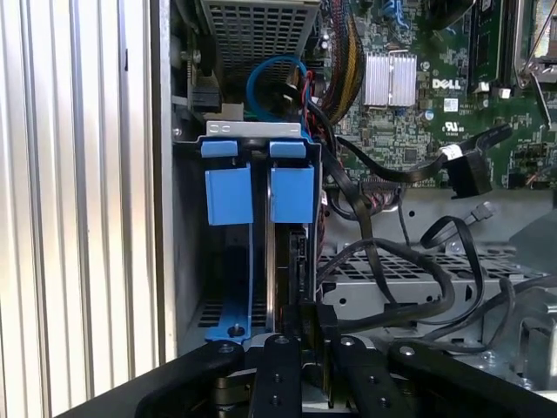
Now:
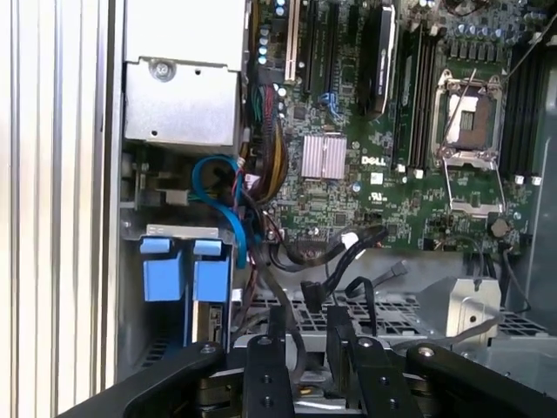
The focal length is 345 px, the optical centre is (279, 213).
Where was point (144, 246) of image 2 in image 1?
[204, 148]
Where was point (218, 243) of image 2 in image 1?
[301, 144]
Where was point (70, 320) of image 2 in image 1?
[102, 291]
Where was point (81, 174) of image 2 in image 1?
[106, 120]
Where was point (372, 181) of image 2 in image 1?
[446, 108]
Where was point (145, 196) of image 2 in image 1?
[199, 94]
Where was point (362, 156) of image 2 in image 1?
[433, 79]
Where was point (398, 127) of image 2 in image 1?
[475, 40]
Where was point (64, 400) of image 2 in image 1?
[101, 382]
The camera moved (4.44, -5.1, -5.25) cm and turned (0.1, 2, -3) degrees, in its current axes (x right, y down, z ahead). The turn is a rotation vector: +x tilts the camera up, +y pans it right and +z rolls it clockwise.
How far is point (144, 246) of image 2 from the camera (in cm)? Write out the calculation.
Match in image 1: (204, 148)
Lens distortion: small
With the camera's turn undone = (204, 148) rotated by (-0.1, -2, 3) degrees = (195, 144)
Parallax in y = 144 - 246 = -102 px
Pixels from centre = 144 - 213 = -69 px
Depth = (focal length * move down - pixels from centre * move ahead) / parallax = (345 * (-5.1) - (-69) * (-5.25)) / (-102) = (-1759.5 - 362.25) / (-102) = -2121.75 / (-102) = 20.8 cm
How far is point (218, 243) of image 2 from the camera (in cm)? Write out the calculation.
Match in image 1: (301, 144)
Lens distortion: small
With the camera's turn undone = (301, 144) rotated by (-0.1, -2, 3) degrees = (292, 146)
Parallax in y = 146 - 243 = -97 px
Pixels from centre = 146 - 213 = -67 px
Depth = (focal length * move down - pixels from centre * move ahead) / parallax = (345 * (-5.1) - (-67) * (-5.25)) / (-97) = (-1759.5 - 351.75) / (-97) = -2111.25 / (-97) = 21.8 cm
